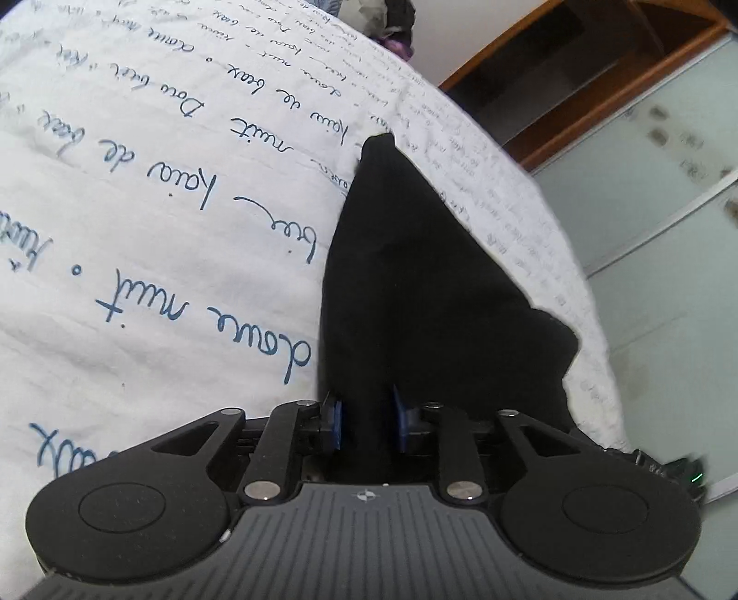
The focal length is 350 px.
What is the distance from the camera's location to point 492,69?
278.2cm

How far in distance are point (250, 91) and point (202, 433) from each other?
223 mm

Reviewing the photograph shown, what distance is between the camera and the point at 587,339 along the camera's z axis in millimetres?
465

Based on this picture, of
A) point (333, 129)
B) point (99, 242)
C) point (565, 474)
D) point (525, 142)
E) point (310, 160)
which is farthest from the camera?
point (525, 142)

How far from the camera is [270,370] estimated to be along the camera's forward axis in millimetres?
127

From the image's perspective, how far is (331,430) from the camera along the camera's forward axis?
0.10 metres

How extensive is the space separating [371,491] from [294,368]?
0.263 feet

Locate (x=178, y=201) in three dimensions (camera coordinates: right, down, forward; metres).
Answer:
(-0.082, -0.048, 0.129)

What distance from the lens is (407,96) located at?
1.416ft

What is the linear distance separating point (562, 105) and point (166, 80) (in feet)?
10.12

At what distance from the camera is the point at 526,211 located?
54.5 cm

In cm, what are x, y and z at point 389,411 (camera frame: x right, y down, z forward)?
(1.0, 4.0, 13.5)

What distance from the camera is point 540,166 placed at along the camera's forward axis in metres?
1.44

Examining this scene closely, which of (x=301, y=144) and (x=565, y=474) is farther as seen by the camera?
(x=301, y=144)

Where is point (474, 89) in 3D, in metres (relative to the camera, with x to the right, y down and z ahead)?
(1.192, -2.411, 3.017)

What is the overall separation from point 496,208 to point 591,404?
29.3 cm

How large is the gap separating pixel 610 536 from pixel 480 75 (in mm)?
3938

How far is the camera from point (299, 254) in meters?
0.16

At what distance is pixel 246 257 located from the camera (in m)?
0.14

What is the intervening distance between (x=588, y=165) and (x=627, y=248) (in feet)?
1.81

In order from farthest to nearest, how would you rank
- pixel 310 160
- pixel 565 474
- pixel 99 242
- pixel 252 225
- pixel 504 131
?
pixel 504 131, pixel 310 160, pixel 252 225, pixel 99 242, pixel 565 474

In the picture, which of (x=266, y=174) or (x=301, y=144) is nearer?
(x=266, y=174)

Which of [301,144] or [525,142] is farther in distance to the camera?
[525,142]
